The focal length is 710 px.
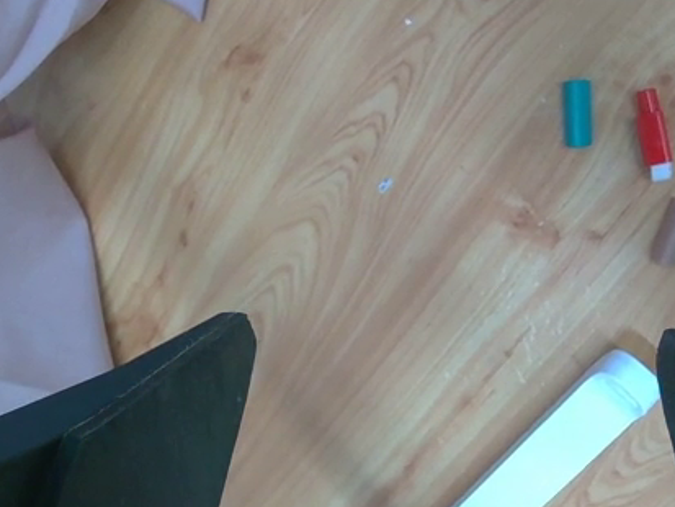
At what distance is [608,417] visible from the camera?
316 millimetres

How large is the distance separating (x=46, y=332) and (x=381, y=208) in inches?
8.49

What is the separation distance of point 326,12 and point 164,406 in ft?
0.970

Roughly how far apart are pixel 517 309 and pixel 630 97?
0.117 metres

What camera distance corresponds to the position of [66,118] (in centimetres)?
46.3

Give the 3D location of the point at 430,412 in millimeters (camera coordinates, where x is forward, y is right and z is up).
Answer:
(384, 52, -87)

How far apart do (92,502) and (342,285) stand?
304 mm

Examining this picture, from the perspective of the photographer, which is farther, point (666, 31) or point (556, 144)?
point (556, 144)

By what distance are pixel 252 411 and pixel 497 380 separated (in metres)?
0.158

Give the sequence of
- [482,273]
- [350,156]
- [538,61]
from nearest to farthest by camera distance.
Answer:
[538,61], [482,273], [350,156]

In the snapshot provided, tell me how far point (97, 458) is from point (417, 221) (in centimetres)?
28.5

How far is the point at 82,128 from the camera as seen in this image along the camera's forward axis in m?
0.458

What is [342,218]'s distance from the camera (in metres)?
0.386

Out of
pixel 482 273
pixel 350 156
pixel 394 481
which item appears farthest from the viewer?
pixel 394 481

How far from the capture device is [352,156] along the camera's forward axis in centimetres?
37.6

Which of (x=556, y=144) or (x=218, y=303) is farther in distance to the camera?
(x=218, y=303)

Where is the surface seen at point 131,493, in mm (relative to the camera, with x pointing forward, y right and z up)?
(102, -27, -33)

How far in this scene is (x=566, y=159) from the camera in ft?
1.059

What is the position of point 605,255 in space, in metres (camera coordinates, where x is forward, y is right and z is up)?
(0.322, 0.128, -0.001)

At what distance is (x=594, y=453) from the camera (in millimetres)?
324

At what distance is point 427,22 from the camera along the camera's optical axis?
34.3cm

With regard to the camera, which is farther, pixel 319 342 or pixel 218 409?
pixel 319 342

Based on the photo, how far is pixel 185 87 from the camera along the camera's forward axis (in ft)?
1.369
